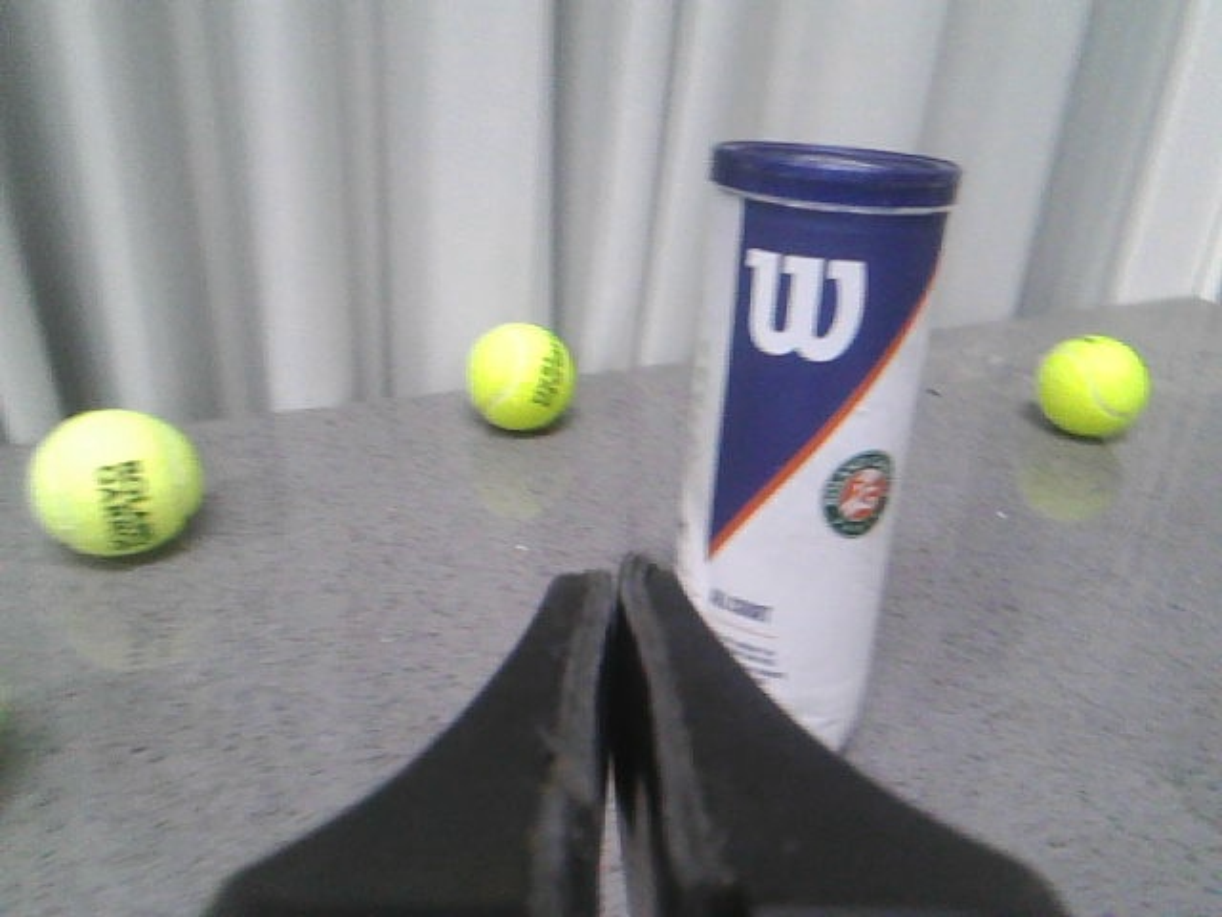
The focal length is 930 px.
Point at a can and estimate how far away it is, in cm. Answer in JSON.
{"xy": [825, 243], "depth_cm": 25.9}
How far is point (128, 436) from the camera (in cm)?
42.3
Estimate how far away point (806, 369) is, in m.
0.274
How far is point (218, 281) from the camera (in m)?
0.577
